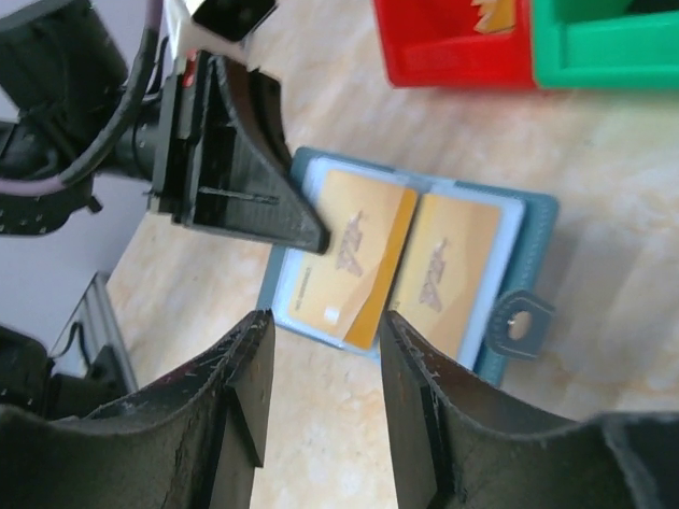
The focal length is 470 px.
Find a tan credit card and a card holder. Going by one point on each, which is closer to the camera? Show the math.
Tan credit card: pixel (364, 204), depth ≈ 23.4 cm
Card holder: pixel (522, 312), depth ≈ 18.6 cm
Comparison: 18.6 < 23.4
Answer: card holder
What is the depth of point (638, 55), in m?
0.197
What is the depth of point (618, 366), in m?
0.193
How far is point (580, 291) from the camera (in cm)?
21.5
